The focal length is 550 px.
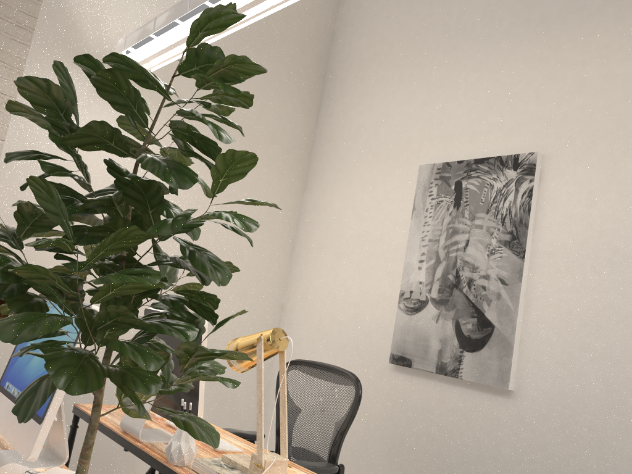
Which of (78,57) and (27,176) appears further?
(27,176)

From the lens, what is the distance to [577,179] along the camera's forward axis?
8.59 feet

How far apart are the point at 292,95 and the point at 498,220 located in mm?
1900

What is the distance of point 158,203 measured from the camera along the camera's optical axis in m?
0.83

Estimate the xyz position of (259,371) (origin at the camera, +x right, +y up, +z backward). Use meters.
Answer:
(-0.19, -0.41, -1.80)

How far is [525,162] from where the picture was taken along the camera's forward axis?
2785 mm

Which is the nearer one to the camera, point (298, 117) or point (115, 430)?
point (115, 430)

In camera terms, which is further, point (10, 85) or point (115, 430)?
point (10, 85)

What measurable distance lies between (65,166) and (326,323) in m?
1.83

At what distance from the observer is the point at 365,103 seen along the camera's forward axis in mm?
3828

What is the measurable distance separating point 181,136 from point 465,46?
8.95 feet

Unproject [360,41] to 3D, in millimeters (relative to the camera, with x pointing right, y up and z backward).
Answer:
(325, 1505, -4028)

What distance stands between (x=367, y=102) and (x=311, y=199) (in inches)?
31.1

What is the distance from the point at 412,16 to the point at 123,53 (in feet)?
6.36

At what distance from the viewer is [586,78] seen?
270 centimetres

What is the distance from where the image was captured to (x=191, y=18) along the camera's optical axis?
7.76 feet

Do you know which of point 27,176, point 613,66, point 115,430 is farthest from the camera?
point 27,176

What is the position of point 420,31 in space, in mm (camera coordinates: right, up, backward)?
(689, 1411, -3603)

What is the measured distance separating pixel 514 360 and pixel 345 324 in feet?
3.80

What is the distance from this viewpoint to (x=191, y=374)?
827 millimetres

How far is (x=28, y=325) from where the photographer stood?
644 mm

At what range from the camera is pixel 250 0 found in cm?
203

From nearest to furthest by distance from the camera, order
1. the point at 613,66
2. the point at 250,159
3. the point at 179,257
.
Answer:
the point at 250,159 < the point at 179,257 < the point at 613,66
